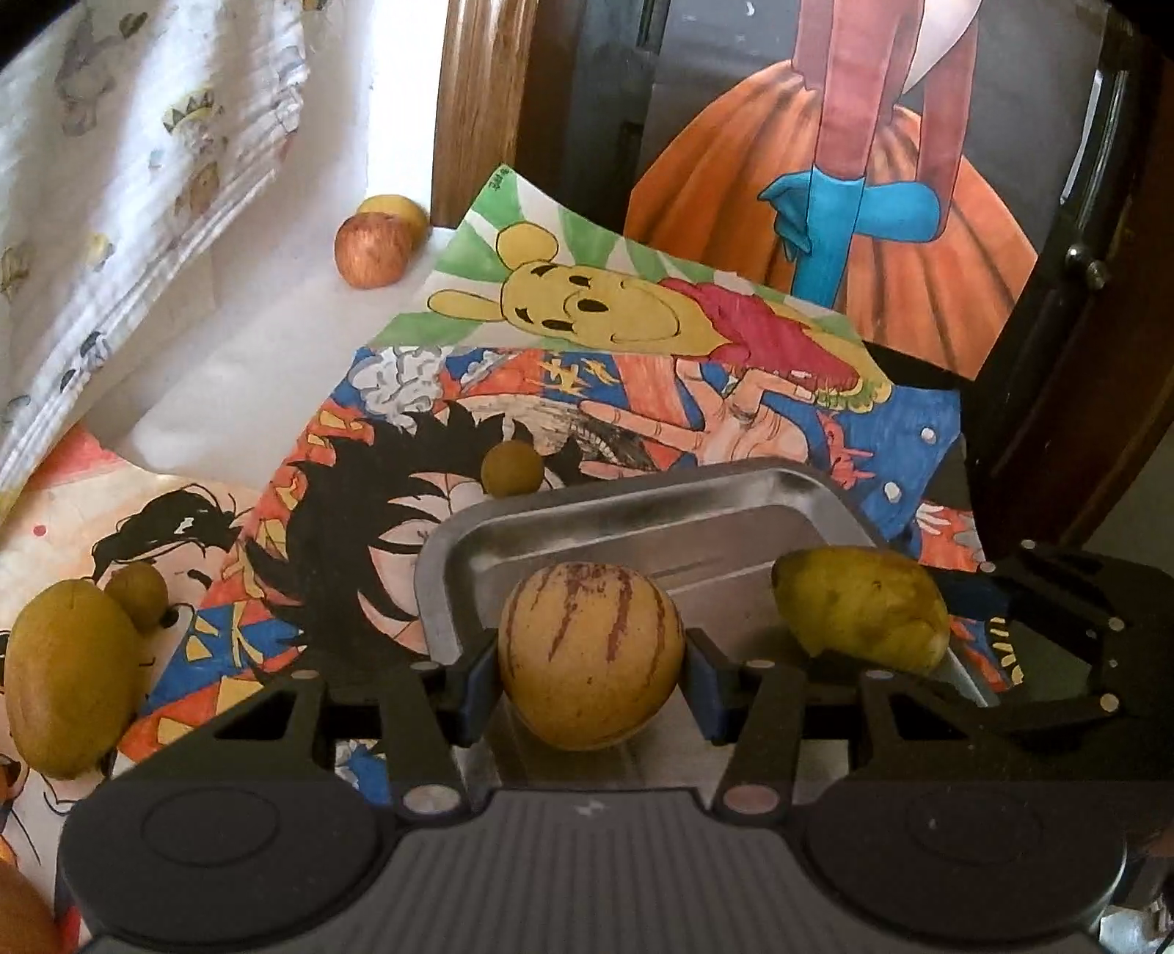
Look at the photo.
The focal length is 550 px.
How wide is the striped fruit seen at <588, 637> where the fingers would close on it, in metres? Somewhere near 0.045 m.
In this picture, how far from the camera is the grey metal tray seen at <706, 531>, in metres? The camera is 0.237 m from the grey metal tray seen at <706, 531>.
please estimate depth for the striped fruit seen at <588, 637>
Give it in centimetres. It's about 12.5 cm away.
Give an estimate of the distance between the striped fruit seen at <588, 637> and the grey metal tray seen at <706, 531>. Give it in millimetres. I get 125 mm.
